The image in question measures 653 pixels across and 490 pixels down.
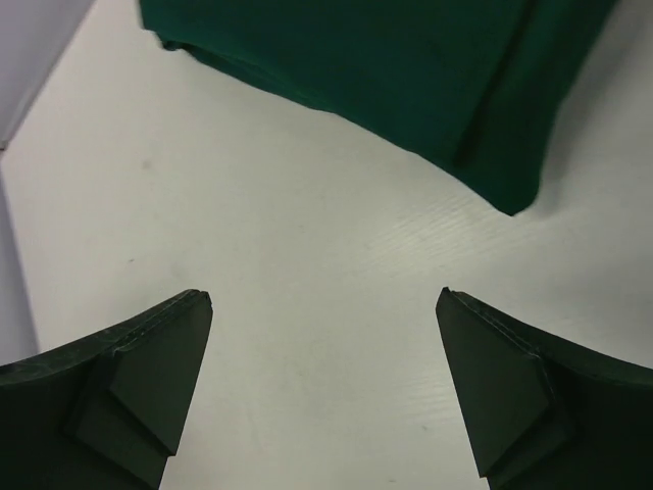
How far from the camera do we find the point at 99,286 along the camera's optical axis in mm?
586

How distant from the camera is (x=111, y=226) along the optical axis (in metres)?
0.553

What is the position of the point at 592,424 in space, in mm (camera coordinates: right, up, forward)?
(44, -29, 65)

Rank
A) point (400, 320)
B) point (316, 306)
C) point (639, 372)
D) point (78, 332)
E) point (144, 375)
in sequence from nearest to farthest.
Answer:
point (639, 372), point (144, 375), point (400, 320), point (316, 306), point (78, 332)

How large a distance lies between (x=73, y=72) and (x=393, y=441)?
0.660m

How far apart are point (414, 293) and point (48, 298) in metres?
0.697

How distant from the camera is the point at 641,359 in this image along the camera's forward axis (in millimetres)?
213

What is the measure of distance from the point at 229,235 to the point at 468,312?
0.321 metres

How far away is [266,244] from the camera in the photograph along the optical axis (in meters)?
0.375

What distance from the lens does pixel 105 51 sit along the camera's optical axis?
53.7 cm

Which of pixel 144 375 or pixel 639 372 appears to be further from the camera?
pixel 144 375

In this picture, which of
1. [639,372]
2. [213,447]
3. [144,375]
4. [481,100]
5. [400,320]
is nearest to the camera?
[639,372]

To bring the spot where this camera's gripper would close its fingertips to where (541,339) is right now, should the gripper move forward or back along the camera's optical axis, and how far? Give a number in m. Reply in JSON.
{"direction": "back", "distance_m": 0.057}

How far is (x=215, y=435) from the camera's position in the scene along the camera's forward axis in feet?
1.441

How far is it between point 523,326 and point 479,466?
45 millimetres

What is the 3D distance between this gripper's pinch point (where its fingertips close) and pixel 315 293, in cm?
19.6

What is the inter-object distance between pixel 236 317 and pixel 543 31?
341mm

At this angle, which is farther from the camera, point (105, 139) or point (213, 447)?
point (105, 139)

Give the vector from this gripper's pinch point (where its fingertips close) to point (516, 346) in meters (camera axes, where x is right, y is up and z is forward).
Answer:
(0.046, -0.004, -0.060)

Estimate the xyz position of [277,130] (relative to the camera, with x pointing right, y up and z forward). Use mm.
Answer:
(-42, 101, 359)

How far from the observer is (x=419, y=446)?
293 millimetres

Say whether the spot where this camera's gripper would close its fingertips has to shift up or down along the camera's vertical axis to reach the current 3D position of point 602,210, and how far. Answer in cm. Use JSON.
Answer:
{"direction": "up", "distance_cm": 3.7}

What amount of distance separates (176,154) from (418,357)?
341 millimetres

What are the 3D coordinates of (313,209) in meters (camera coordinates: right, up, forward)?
(-0.009, 0.028, 0.339)

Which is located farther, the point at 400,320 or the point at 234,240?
the point at 234,240

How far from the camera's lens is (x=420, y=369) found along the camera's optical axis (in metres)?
0.290

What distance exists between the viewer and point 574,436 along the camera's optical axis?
0.069m
